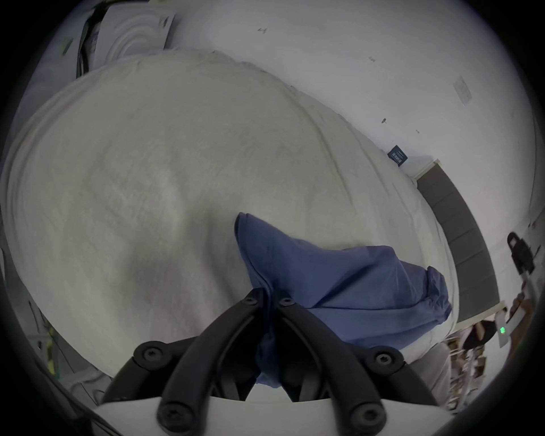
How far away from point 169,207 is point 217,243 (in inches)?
2.22

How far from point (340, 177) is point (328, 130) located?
226mm

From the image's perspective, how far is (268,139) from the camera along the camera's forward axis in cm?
24.6

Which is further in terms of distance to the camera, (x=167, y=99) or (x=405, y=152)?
(x=405, y=152)

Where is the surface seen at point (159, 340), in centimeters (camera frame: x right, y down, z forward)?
(-8.3, 8.9, 7.6)

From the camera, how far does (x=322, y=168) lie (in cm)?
27.5

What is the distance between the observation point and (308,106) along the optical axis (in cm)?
49.9

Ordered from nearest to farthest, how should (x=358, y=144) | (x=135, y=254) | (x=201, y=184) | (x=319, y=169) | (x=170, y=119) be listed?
1. (x=135, y=254)
2. (x=201, y=184)
3. (x=170, y=119)
4. (x=319, y=169)
5. (x=358, y=144)

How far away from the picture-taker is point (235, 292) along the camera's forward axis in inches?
4.78

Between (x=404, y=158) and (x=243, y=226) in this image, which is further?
(x=404, y=158)

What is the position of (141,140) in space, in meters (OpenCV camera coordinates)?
(-0.162, -0.096, 0.141)

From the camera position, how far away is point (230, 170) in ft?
0.59

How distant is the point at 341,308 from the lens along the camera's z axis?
0.487 feet

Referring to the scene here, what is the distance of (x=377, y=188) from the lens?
0.38m

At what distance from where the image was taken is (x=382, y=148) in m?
0.98

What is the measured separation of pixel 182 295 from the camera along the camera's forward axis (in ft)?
0.33

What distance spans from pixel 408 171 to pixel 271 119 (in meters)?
1.41

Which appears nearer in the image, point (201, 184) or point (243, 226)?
point (243, 226)

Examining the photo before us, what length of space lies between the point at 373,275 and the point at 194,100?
39.9 centimetres

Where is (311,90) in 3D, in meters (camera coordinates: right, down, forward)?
(0.243, -0.811, 0.793)

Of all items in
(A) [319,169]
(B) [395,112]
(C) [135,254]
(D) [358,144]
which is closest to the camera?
(C) [135,254]

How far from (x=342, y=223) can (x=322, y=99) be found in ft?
3.29

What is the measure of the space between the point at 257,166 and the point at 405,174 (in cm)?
134.2
